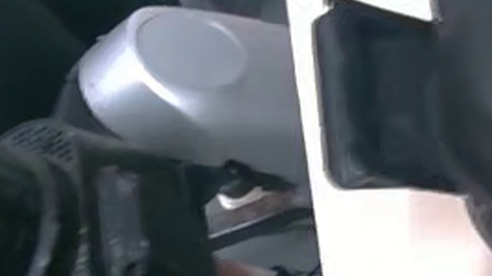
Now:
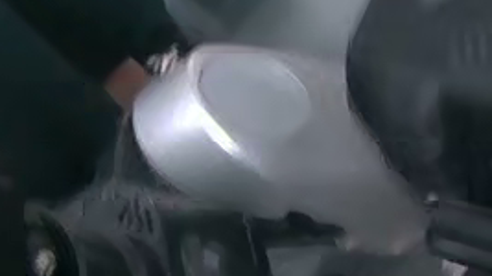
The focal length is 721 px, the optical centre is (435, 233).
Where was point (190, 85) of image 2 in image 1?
[128, 38]
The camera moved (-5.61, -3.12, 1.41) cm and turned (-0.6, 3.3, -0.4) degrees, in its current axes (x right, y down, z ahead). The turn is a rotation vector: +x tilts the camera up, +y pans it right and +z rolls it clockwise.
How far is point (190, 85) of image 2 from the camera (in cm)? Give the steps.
Same point in image 1: (128, 38)
Lens distortion: small
Without the rotation = (128, 38) rotated by (0.6, -3.3, 0.4) degrees = (78, 22)
Disparity in x = 78 - 190 = -112 px
Pixels from centre = 78 - 435 = -357 px
Depth = (focal length · move right - pixels from centre · move ahead) / disparity = (721 · (-5.61) - (-357) · 1.41) / (-112) = (-4044.81 - (-503.37)) / (-112) = -3541.44 / (-112) = 31.6 cm
